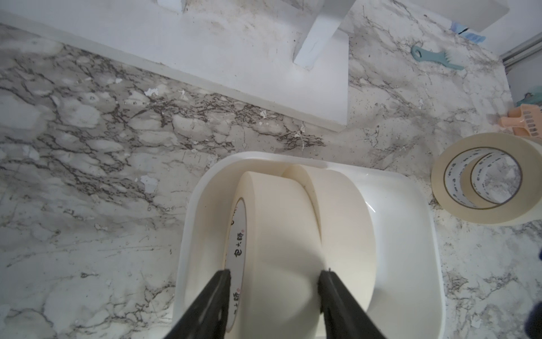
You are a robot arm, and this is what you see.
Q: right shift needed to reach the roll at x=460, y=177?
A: yes
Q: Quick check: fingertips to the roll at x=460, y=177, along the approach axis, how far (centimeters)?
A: 18.9 centimetres
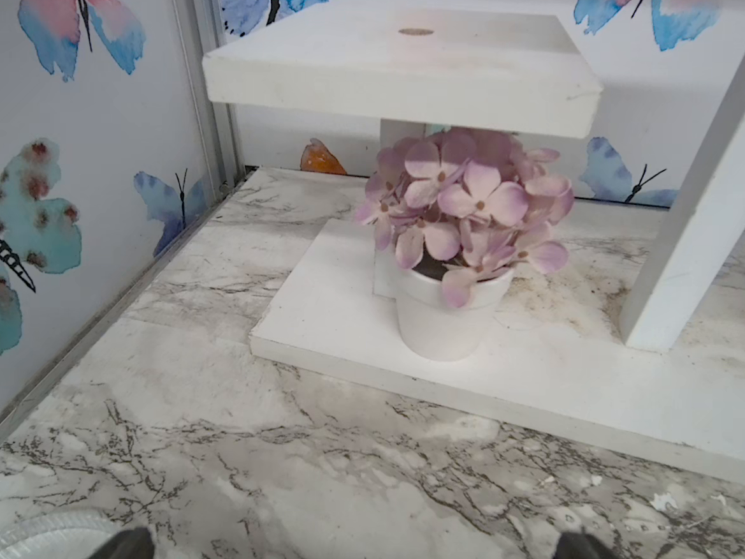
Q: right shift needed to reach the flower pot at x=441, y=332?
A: yes
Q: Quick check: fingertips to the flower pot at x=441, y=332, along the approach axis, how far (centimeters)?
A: 13.9 centimetres
